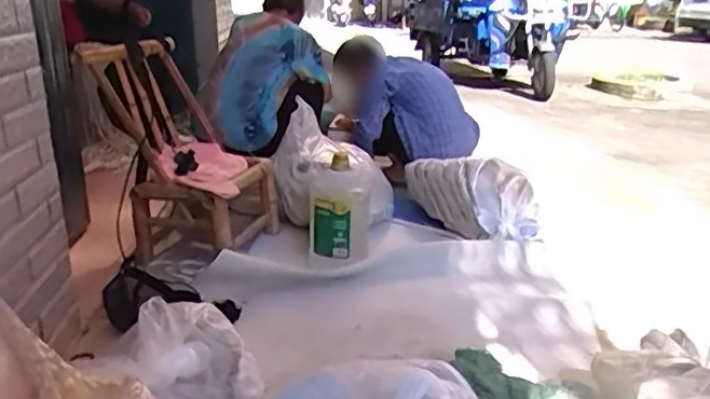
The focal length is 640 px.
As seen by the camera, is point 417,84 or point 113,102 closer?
point 113,102

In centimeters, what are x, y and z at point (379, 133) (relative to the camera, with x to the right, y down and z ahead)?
(9.8, -26.8, 255.9)

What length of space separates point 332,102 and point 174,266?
124.6 cm

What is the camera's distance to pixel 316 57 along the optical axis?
2.474 meters

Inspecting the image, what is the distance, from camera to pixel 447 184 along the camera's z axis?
206.1cm

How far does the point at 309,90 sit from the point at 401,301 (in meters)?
1.116

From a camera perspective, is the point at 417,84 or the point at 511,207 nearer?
the point at 511,207

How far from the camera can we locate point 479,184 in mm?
1968

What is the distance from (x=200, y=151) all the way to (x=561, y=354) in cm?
120.7

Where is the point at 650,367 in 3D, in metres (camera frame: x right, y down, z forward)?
(0.543, 0.308, 1.156)

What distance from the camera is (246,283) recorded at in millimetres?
1697

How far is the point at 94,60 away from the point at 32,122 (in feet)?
1.969

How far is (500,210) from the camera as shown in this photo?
6.492 ft

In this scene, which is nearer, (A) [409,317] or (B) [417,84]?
(A) [409,317]

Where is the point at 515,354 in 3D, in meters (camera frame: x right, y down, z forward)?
(0.372, 0.360, 1.467)

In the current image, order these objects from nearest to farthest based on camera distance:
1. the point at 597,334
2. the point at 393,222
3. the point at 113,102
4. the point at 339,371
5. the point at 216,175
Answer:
1. the point at 339,371
2. the point at 597,334
3. the point at 113,102
4. the point at 216,175
5. the point at 393,222

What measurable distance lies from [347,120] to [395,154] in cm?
26.6

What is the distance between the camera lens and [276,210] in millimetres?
2087

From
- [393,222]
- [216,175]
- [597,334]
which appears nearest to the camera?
[597,334]

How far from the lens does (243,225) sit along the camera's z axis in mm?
2209

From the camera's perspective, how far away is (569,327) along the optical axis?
1582 mm

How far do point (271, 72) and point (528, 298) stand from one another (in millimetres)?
1239

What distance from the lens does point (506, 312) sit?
1648mm
